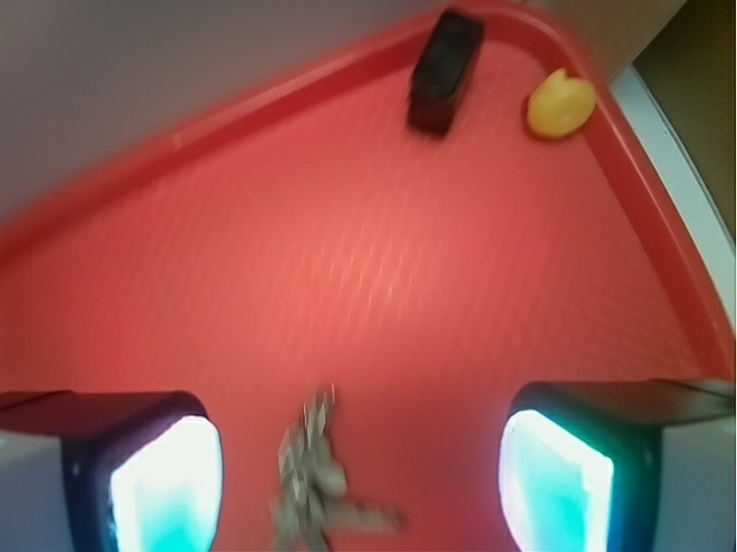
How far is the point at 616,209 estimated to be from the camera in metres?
0.207

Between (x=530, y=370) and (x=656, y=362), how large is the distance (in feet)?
0.238

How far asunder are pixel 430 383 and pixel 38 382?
0.230 metres

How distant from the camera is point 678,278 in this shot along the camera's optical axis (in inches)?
7.53

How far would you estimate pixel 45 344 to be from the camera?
0.215m

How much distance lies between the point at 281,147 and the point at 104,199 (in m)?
0.113

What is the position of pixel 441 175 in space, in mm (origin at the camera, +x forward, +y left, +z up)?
(215, -52, 61)

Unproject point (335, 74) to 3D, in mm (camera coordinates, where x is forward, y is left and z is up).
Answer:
(215, 8, 120)

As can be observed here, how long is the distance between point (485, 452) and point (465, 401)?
2.8cm

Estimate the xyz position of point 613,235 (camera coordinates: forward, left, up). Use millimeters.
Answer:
(205, -147, 26)

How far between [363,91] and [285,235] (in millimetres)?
99

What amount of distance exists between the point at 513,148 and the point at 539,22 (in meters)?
0.076

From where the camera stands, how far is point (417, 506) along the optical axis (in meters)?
0.194

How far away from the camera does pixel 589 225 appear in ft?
0.679

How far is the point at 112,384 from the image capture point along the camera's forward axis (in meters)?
0.211

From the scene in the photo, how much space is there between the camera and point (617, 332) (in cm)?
20.0

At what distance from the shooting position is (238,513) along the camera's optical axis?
19.8 centimetres

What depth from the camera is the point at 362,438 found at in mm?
200
